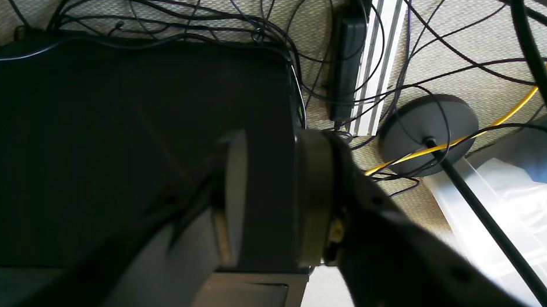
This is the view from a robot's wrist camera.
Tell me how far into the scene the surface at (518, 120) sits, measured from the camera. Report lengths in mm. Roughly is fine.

711 mm

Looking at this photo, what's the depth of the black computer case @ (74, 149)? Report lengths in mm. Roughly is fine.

315 mm

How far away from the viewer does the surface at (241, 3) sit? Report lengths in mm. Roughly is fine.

558 mm

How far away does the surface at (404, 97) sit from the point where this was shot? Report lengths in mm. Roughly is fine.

673 mm

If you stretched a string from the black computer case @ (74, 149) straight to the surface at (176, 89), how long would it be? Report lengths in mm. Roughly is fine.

153 mm

